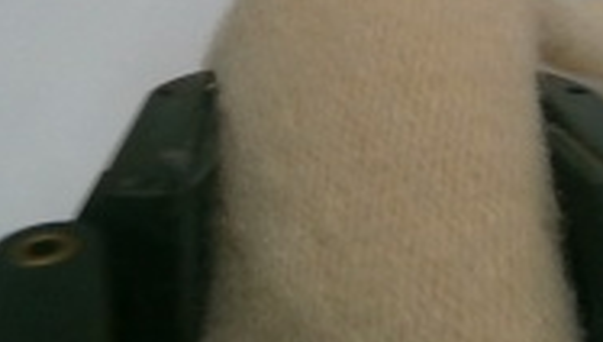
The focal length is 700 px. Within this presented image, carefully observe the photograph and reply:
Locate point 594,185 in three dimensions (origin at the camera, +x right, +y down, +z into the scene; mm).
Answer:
(31, 1, 74)

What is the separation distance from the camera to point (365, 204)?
2.92 inches

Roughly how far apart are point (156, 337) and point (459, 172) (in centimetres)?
3.6

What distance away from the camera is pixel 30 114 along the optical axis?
0.610 feet

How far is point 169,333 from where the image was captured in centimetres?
7.4

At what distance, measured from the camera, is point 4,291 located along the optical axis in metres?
0.064

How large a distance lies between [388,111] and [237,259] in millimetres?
23

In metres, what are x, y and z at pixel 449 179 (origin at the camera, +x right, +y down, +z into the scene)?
(0.016, 0.001, 0.075)

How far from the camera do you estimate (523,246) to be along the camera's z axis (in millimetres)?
74

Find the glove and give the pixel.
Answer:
(398,24)

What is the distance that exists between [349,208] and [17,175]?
0.424 ft

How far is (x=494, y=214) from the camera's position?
0.243 feet

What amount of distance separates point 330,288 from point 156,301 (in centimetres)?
1.8

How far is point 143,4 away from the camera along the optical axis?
20.1cm

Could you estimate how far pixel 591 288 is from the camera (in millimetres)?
75
